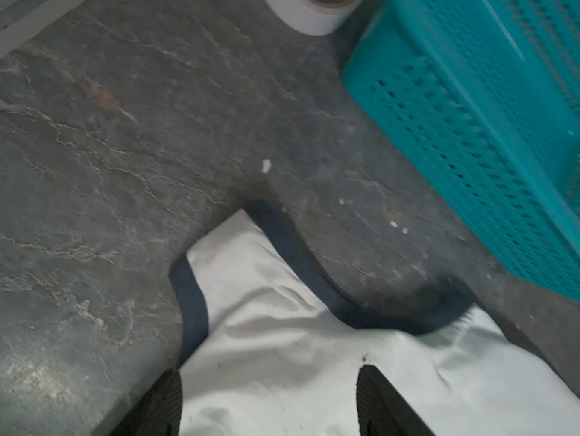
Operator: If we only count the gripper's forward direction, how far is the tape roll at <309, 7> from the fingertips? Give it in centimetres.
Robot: approx. 20.5 centimetres
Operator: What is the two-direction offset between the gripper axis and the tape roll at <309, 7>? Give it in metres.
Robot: right: 0.032 metres, then up: 0.130 metres
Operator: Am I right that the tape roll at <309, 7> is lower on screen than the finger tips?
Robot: no
